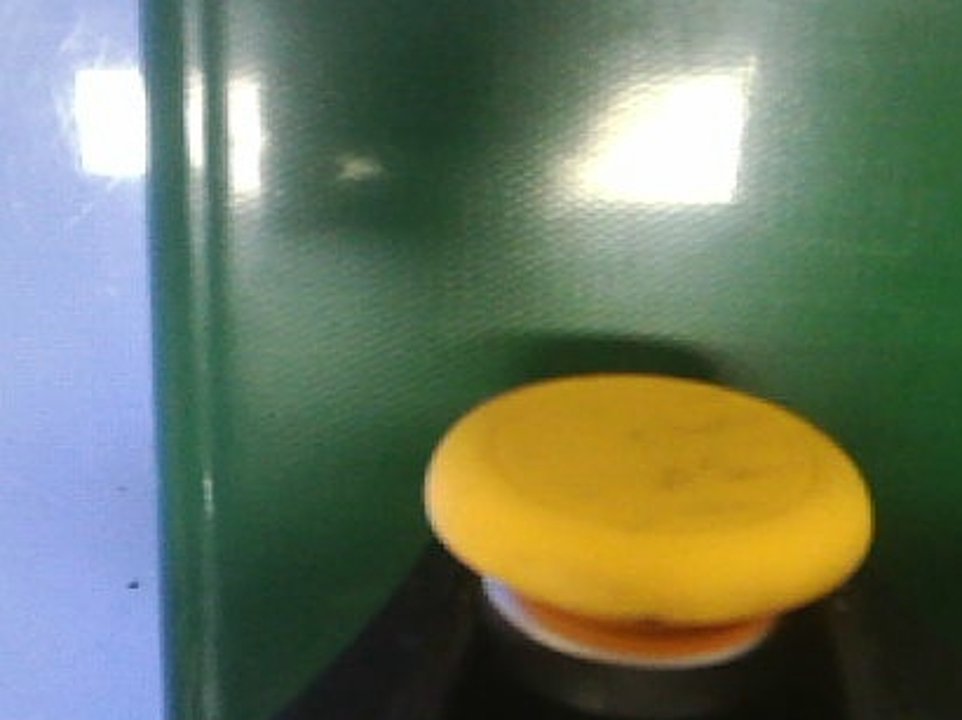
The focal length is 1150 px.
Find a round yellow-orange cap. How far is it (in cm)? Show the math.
Location: (618, 496)
Endpoints: (425, 483), (872, 514)
Size in pixels = √((872 − 425)² + (514 − 483)²) = 448 px
Physical size ≈ 4.1 cm
Distance from the camera = focal length × physical size / size in pixels = 1150 × 4.1 / 448 = 10.5 cm
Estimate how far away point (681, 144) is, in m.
0.119
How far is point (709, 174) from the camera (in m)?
0.120
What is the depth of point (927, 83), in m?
0.120
